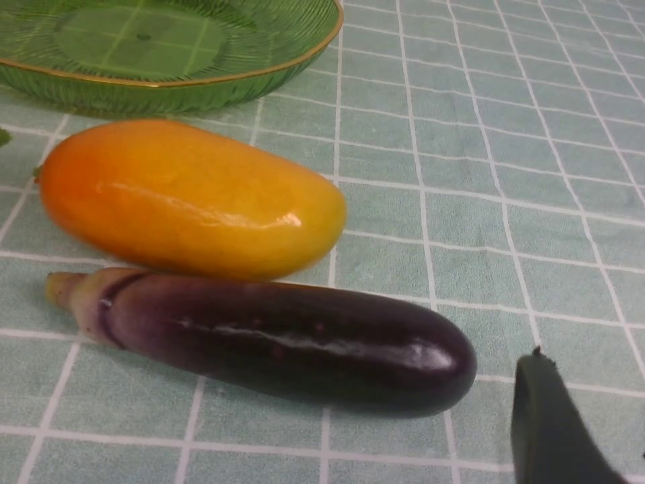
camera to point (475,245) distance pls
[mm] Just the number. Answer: 307
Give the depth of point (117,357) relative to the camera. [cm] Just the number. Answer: 23.5
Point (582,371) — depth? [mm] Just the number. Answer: 256
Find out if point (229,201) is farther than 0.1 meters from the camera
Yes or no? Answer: Yes
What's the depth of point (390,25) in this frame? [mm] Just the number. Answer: 486
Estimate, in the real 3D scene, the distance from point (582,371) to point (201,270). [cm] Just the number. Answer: 16.6
